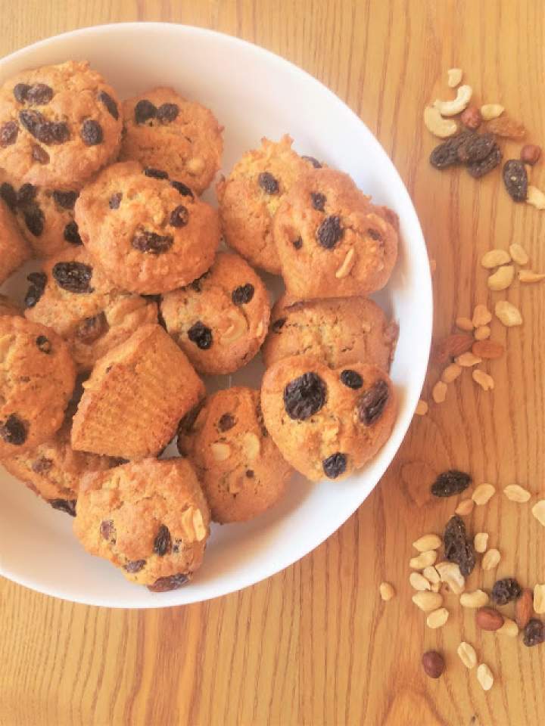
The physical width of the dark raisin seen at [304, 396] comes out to 1.7 centimeters.
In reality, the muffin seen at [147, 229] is 6.3 centimeters wide.
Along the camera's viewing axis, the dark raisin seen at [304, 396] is 45.0 centimeters out.
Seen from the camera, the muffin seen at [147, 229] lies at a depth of 45.1 centimeters.
